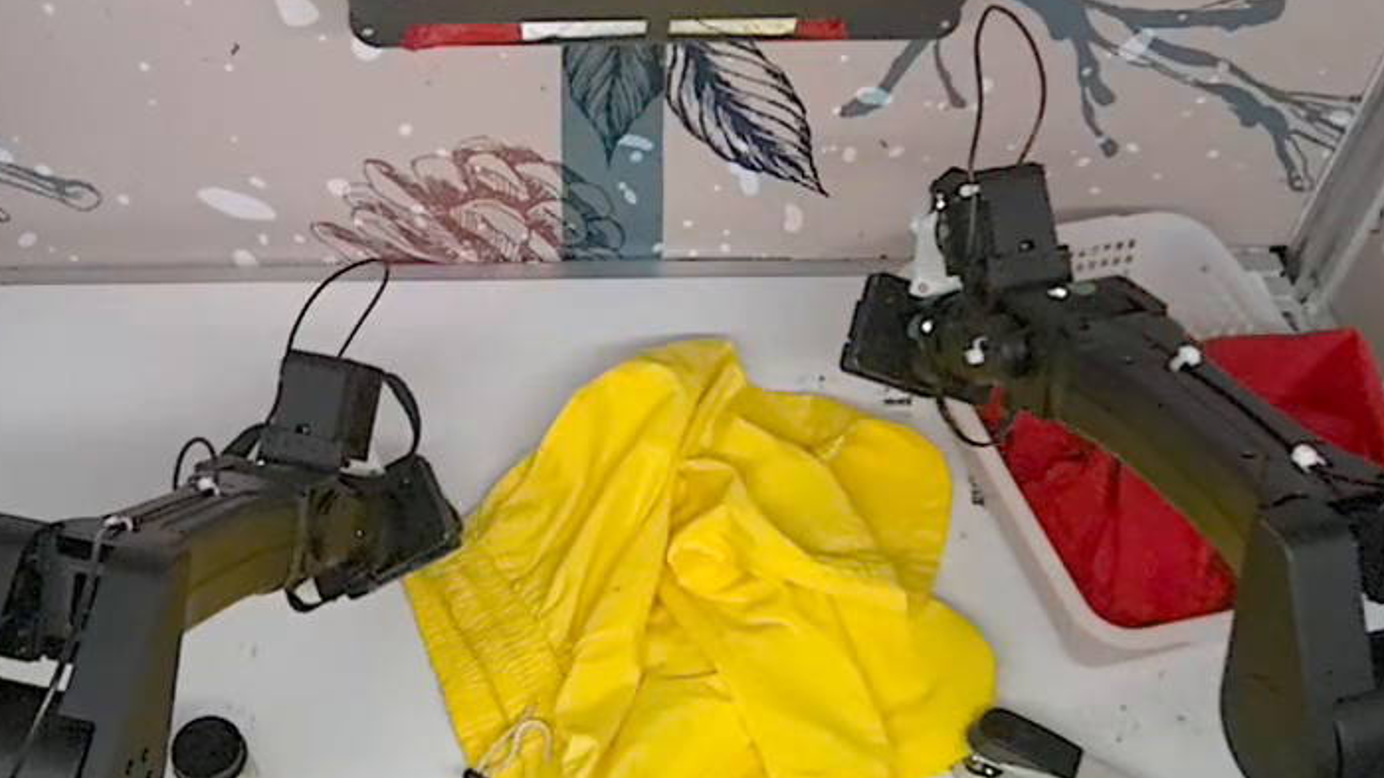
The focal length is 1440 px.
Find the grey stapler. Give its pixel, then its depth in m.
(1004, 753), 0.904 m
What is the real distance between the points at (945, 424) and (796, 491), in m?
0.154
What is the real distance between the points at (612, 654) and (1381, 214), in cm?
77.4
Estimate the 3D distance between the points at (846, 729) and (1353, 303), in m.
0.710
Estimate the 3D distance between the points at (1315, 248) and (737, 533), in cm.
64.1
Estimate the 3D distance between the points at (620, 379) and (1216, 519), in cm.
50.9
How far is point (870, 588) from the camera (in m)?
0.961
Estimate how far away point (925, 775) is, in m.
0.926
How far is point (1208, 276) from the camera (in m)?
1.113
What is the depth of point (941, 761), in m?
0.931
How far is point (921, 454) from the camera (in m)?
1.087
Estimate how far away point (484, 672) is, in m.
0.966
